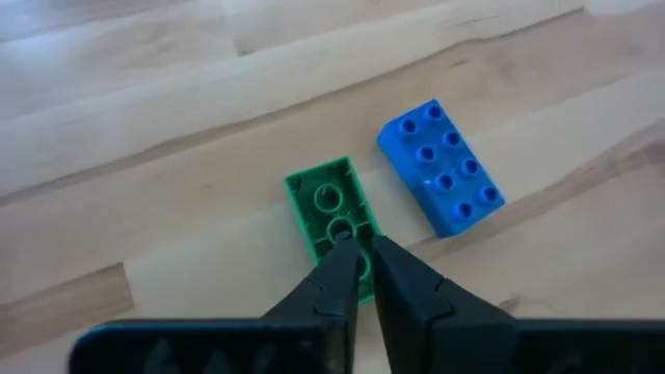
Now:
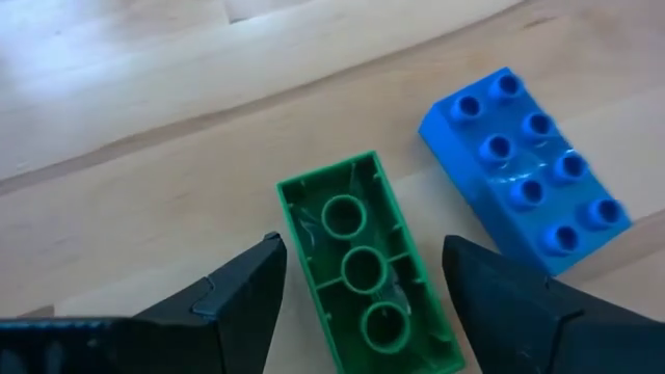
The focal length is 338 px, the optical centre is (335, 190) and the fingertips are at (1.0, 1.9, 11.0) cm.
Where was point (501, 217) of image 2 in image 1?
[427, 197]
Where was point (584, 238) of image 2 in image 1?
[475, 211]
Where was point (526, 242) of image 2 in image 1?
[440, 213]
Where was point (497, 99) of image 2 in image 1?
[426, 121]
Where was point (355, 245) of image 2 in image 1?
[335, 216]
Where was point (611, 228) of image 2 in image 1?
[492, 204]
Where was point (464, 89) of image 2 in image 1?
[406, 114]
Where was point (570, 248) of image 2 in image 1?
[467, 217]
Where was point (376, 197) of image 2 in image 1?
[349, 186]
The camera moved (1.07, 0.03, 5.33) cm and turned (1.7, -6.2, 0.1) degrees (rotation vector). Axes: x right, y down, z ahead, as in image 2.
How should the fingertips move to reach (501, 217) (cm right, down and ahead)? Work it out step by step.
Match in image 1: (427, 197)
Lens distortion: small
With the camera's turn undone = (427, 197) rotated by (-1.7, 6.2, -0.1) degrees = (468, 207)
Parallax in x = 468 − 501 = -33 px
Pixels from centre = 468 − 335 = 133 px
Depth = (focal length × move right − pixels from centre × move ahead) / parallax = (338 × 1.07 − 133 × 5.33) / (-33) = (361.66 − 708.89) / (-33) = -347.23 / (-33) = 10.5 cm
Right of the camera = (x − centre x) × depth / focal length = (501 − 335) × 10.5 / 338 = 5.2 cm
Down from the camera = (y − centre y) × depth / focal length = (217 − 190) × 10.5 / 338 = 0.8 cm
From the fingertips = (right, down, depth) − fingertips = (5.2, 0.8, 10.5) − (1.0, 1.9, 11.0) = (4.2, -1.1, -0.5) cm
Would the fingertips close on that exact spot? maybe
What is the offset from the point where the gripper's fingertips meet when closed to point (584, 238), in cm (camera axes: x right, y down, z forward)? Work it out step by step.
Match in image 1: (475, 211)
Lens distortion: small
With the camera's turn undone = (475, 211) rotated by (-1.7, 6.2, -0.1) degrees = (520, 222)
Parallax in x = 520 − 584 = -64 px
Pixels from centre = 520 − 335 = 185 px
Depth = (focal length × move right − pixels from centre × move ahead) / parallax = (338 × 1.07 − 185 × 5.33) / (-64) = (361.66 − 986.05) / (-64) = -624.39 / (-64) = 9.8 cm
Right of the camera = (x − centre x) × depth / focal length = (584 − 335) × 9.8 / 338 = 7.2 cm
Down from the camera = (y − centre y) × depth / focal length = (238 − 190) × 9.8 / 338 = 1.4 cm
From the fingertips = (right, down, depth) − fingertips = (7.2, 1.4, 9.8) − (1.0, 1.9, 11.0) = (6.2, -0.5, -1.2) cm
Would the fingertips close on that exact spot? no
